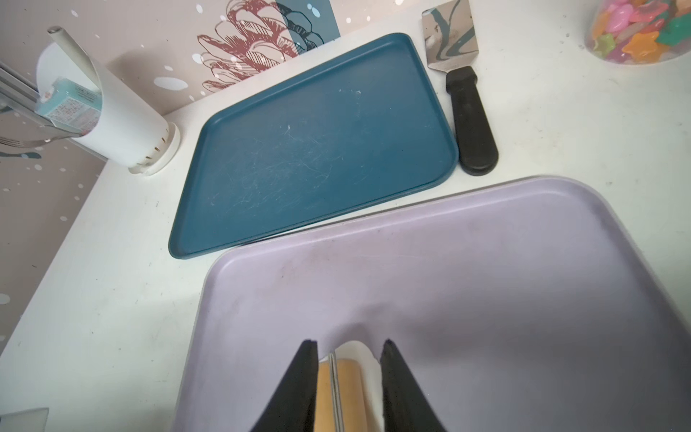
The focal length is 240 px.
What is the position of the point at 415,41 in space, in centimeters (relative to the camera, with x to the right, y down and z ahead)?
(10.3, -23.9, 36.2)

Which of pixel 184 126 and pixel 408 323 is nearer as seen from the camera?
pixel 408 323

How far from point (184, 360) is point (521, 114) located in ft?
1.40

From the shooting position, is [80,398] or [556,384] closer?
[556,384]

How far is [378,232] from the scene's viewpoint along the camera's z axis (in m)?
0.24

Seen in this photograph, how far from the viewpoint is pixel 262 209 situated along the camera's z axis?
30.9 centimetres

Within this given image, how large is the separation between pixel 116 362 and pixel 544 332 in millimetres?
436

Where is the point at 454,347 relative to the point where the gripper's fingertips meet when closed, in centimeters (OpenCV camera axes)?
(8.0, 4.2, 8.5)

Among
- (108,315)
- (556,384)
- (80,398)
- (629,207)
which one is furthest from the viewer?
(108,315)

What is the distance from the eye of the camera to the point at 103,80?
362mm

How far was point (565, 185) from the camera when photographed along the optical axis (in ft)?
0.66

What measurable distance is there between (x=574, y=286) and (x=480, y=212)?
7.9 cm

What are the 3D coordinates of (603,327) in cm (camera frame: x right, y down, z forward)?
(16.8, 7.0, 15.9)

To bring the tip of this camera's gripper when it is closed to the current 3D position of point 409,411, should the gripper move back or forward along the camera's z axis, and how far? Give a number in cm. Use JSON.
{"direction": "back", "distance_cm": 3.9}

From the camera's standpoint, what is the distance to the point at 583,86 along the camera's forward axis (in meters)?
0.24

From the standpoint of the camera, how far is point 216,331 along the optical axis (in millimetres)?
256

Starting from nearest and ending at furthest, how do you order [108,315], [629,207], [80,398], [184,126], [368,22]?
[629,207] < [80,398] < [108,315] < [368,22] < [184,126]

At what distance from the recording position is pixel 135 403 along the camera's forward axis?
25.4cm

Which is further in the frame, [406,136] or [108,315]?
[108,315]

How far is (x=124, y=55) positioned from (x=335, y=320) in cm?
61.0

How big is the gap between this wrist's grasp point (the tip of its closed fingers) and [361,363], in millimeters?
102

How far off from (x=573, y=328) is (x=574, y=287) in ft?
0.09

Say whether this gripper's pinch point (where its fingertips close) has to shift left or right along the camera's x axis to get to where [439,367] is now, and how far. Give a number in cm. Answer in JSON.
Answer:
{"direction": "right", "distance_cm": 6.8}

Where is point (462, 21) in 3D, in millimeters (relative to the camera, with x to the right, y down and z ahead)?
(161, -250, 338)

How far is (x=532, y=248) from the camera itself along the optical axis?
192 millimetres

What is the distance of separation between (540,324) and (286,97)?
0.42m

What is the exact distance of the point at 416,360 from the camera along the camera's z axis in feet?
0.61
